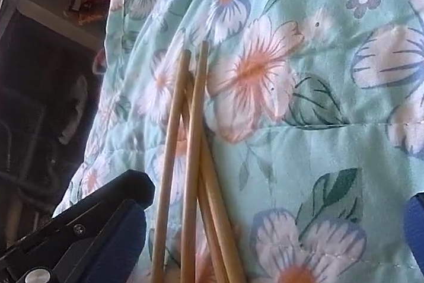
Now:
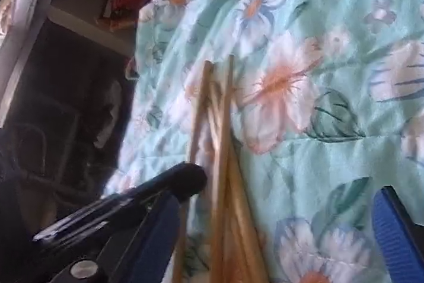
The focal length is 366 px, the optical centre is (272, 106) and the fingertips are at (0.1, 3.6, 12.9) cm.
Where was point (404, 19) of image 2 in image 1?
[389, 4]
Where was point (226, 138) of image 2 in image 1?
[198, 127]
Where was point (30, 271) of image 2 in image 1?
out of view
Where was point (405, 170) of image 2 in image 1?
[394, 160]
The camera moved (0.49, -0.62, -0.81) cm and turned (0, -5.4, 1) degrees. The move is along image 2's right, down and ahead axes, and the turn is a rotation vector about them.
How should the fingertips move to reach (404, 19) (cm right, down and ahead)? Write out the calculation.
Match in image 1: (389, 4)
Lens distortion: large, but it mostly cancels out here
With the camera's turn undone = (389, 4) rotated by (0, 5.4, -1) degrees = (426, -2)
Parallax in x = 426 - 404 = 22 px
Pixels from centre = 426 - 272 = 154 px
Depth = (focal length * move right - pixels from centre * move ahead) / parallax = (366 * 0.49 - 154 * (-0.81)) / 22 = (179.34 - (-124.74)) / 22 = 304.08 / 22 = 13.8 cm
Right of the camera ≈ 5.4 cm
Down from the camera ≈ -3.5 cm
From the fingertips = (right, down, depth) - fingertips = (5.4, -3.5, 13.8) - (0.1, 3.6, 12.9) = (5.3, -7.1, 0.9) cm
Is that point where the fingertips would close? no
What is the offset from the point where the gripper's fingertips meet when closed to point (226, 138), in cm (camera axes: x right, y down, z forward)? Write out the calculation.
Match in image 1: (198, 127)
Lens distortion: small
With the camera's turn undone = (198, 127) rotated by (0, 5.4, -1) degrees = (234, 128)
Parallax in y = 128 - 138 = -10 px
Pixels from centre = 128 - 106 = 22 px
Depth = (focal length * move down - pixels from centre * move ahead) / parallax = (366 * (-0.62) - 22 * (-0.81)) / (-10) = (-226.92 - (-17.82)) / (-10) = -209.1 / (-10) = 20.9 cm
Right of the camera = (x - centre x) * depth / focal length = (226 - 272) * 20.9 / 366 = -2.6 cm
Down from the camera = (y - centre y) * depth / focal length = (138 - 106) * 20.9 / 366 = 1.8 cm
From the fingertips = (right, down, depth) - fingertips = (-2.6, 1.8, 20.9) - (0.1, 3.6, 12.9) = (-2.7, -1.8, 8.0) cm
Is that point where the fingertips would close? no
